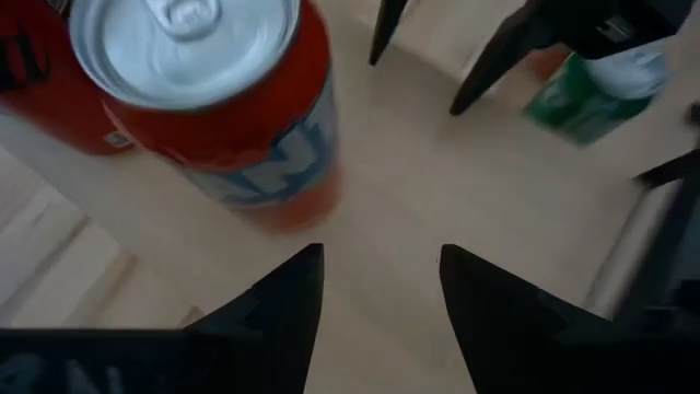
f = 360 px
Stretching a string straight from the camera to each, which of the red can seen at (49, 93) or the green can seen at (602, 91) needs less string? the red can
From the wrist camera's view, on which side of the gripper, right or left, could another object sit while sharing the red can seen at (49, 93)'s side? left
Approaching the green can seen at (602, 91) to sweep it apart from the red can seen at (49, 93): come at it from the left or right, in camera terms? left
